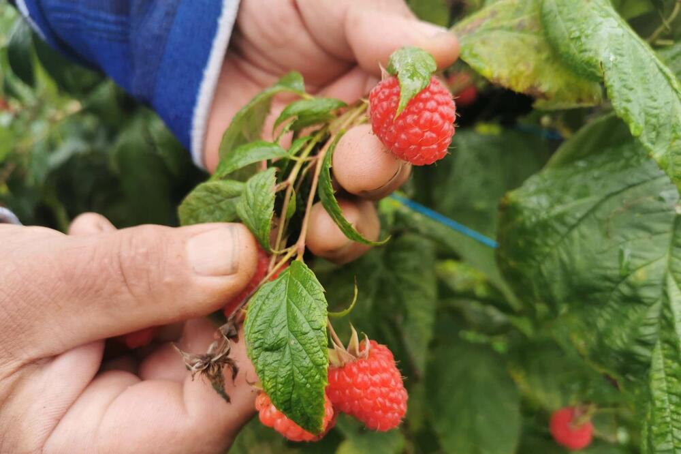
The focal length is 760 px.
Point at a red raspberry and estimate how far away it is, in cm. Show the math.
Location: (370, 388)
Edges: (353, 360), (393, 428)
Apparent span = √((393 - 353)² + (428 - 360)²) = 79 px
Physical span ≈ 2.1 cm
Distance from the camera = focal length · physical span / apparent span = 760 · 2.1 / 79 = 20.2 cm
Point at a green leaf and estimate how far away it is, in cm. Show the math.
Location: (291, 343)
Edges: (284, 270), (303, 428)
Apparent span = √((303 - 284)² + (428 - 270)²) = 159 px
Physical span ≈ 3.8 cm
Distance from the camera = focal length · physical span / apparent span = 760 · 3.8 / 159 = 18.2 cm
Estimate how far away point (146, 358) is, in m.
0.244
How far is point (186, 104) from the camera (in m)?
0.287
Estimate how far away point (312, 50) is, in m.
0.294
